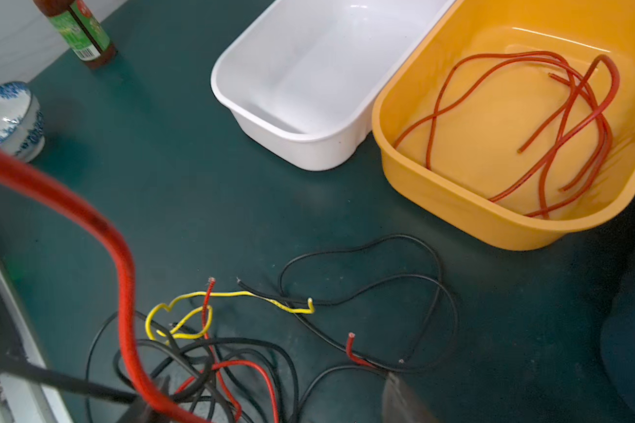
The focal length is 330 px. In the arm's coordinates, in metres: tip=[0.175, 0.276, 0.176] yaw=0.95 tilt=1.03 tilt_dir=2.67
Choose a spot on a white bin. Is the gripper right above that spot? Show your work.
White bin: pixel (247, 93)
Where the gripper would land: (327, 410)
Gap right in the picture ≈ -0.061 m
Gap up in the picture ≈ 0.292 m
Picture right, in the arm's axes = (cos(yaw), sin(yaw)) = (cos(0.95), sin(0.95)) = (0.582, 0.813)
Picture up, in the arm's axes = (-sin(yaw), cos(yaw)) = (-0.813, 0.582)
Move = gap right × picture right + gap up × picture up = -0.061 × (0.582, 0.813) + 0.292 × (-0.813, 0.582) = (-0.273, 0.120) m
New position = tip + move = (0.175, 0.276) + (-0.273, 0.120) = (-0.098, 0.396) m
Length of the move = √((-0.273)² + 0.120²) = 0.298 m
Lined up (within 0.02 m)? 0.298 ≥ 0.02, so no
